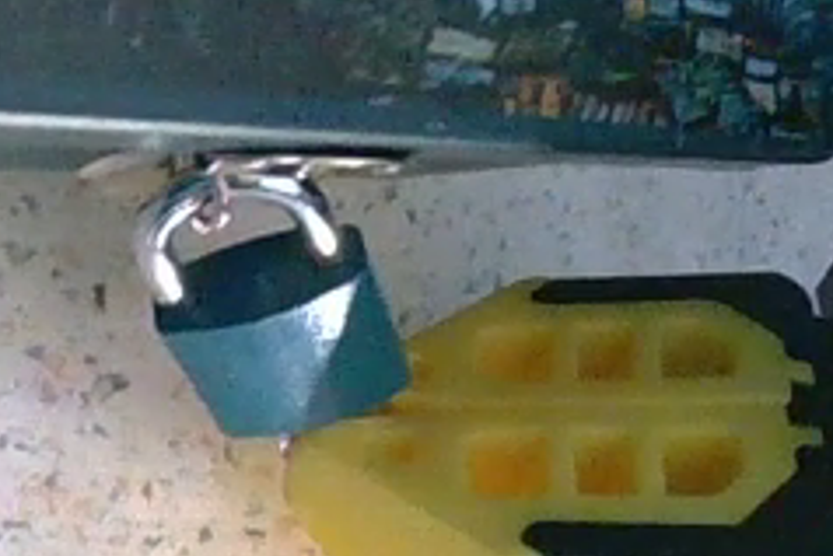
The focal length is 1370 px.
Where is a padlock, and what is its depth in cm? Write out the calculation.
Pixel: (274, 326)
Edge pixels: (165, 338), (364, 262)
Apparent span = √((364 − 165)² + (338 − 262)²) = 213 px
Real span ≈ 2.3 cm
Depth = focal length × real span ÷ apparent span = 1370 × 2.3 ÷ 213 = 14.8 cm
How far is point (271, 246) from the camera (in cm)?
14.7
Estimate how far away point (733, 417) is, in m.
0.172
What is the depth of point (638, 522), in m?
0.162
